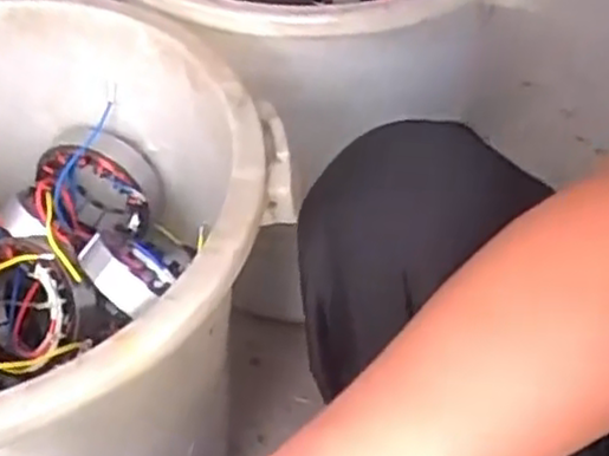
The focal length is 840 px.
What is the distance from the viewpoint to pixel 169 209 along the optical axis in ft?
2.525

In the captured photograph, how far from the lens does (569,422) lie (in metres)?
0.399

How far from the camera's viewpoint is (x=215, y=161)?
644 mm

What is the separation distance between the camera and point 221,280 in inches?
18.80

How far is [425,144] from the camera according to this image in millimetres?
499

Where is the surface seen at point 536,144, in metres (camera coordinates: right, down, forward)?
(0.326, -0.119, 1.239)

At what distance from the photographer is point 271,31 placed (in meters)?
0.650

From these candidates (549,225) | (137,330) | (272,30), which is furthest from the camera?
(272,30)

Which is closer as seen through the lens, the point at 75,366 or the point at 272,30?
the point at 75,366

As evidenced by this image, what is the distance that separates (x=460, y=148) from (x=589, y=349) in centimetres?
16.0

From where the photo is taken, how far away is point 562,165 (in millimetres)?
1266

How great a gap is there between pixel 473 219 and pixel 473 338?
11.0 centimetres

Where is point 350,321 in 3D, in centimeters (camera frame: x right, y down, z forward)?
(2.5, 5.3, 48.3)

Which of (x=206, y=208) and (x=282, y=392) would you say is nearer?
(x=206, y=208)

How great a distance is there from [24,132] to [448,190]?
1.427 feet

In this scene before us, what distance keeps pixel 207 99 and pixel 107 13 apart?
0.396 feet

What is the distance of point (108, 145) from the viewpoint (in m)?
0.743

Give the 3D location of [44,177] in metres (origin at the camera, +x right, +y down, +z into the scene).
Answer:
(-0.236, -0.045, 0.741)

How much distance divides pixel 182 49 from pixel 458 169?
246mm

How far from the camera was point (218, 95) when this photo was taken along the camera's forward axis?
1.904 ft

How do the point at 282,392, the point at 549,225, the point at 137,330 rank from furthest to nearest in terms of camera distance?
the point at 282,392 > the point at 137,330 > the point at 549,225

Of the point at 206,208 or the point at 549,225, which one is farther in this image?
the point at 206,208

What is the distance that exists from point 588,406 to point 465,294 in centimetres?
7.3
